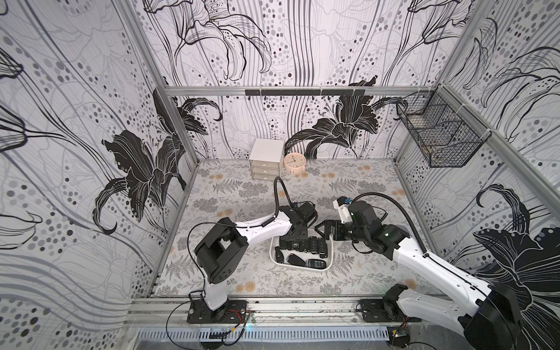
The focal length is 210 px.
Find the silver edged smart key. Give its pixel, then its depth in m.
(314, 263), 0.845 m
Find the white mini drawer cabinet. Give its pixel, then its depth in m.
(267, 155), 1.072 m
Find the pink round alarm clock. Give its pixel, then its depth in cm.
(294, 162), 118.8 cm
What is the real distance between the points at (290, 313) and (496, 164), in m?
0.850
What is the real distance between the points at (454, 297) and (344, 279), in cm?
42.0
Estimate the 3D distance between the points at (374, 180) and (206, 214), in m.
0.879
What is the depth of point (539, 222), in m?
0.578
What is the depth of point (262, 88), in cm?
92.5
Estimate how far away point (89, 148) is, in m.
0.598
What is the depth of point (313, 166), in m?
1.206
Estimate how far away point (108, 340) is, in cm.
68.0
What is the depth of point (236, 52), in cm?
83.1
